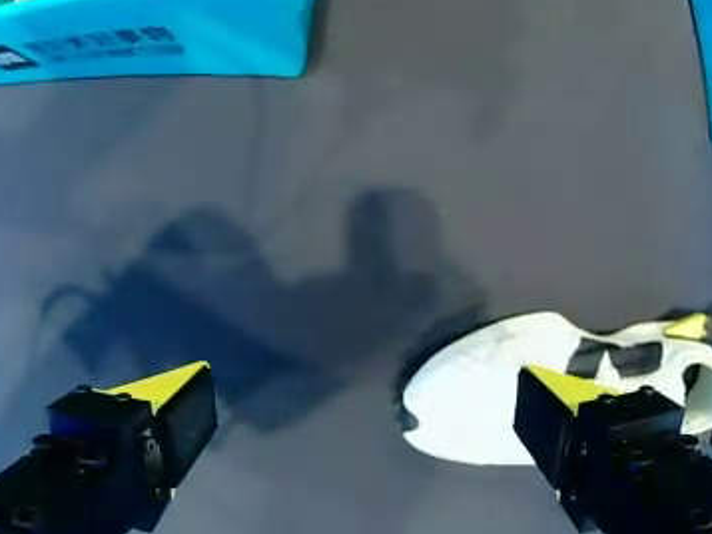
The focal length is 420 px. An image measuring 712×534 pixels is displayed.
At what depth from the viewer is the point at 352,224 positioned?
1.024ft

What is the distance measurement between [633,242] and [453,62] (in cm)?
22.1

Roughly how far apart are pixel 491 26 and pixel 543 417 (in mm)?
318

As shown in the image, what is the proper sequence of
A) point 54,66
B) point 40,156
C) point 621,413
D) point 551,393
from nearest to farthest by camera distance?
1. point 621,413
2. point 551,393
3. point 54,66
4. point 40,156

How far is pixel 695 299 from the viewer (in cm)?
32.1

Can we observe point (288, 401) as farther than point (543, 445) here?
Yes

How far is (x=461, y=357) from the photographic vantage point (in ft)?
0.923

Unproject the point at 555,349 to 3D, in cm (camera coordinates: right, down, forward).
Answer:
(13.9, 6.2, 27.2)

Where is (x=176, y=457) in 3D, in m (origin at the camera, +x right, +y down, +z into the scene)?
(-0.042, 0.046, 0.086)

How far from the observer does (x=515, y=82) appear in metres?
0.301

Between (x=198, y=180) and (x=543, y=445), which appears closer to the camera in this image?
(x=543, y=445)

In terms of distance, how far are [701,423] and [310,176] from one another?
388mm

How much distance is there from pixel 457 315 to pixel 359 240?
0.095 meters

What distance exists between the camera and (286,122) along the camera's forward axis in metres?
0.304

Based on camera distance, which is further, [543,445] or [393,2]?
[393,2]

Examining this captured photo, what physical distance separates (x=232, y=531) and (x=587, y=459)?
1.270ft

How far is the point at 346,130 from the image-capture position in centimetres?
30.5

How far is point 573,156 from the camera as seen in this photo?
307 mm

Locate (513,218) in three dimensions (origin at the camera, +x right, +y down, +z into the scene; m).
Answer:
(0.123, -0.036, 0.312)

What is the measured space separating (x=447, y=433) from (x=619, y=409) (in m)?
0.215

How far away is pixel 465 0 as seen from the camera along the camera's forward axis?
294 mm

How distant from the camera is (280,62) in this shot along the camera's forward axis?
0.272 m

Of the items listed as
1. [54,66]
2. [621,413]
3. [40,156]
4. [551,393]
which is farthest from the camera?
[40,156]
